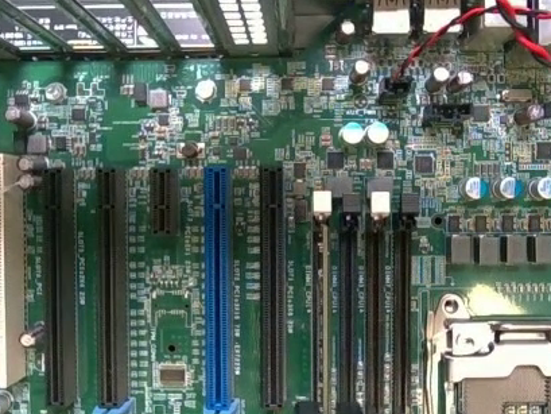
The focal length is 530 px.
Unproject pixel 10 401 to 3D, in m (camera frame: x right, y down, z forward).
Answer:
(-0.104, 0.076, 0.207)

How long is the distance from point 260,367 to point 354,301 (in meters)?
0.04

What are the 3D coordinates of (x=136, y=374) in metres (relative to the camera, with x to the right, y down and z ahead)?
(-0.054, 0.065, 0.206)

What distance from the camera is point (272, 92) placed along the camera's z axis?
205 mm

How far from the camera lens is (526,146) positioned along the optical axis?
7.89 inches

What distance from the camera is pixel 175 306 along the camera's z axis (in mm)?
206

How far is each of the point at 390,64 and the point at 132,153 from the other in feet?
0.34

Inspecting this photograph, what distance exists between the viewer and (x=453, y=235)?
7.81 inches

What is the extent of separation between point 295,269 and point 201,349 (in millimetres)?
48

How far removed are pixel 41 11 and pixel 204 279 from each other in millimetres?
123

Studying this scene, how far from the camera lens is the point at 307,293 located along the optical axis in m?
0.20

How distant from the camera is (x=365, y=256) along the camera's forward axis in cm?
20.1

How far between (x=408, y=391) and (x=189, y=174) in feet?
0.39

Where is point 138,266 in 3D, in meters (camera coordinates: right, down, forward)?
(-0.053, 0.023, 0.207)

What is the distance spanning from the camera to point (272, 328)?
0.663 ft

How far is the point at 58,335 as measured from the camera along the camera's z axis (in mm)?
201

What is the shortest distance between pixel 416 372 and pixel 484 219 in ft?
0.21

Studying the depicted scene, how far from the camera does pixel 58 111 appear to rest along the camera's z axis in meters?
0.21
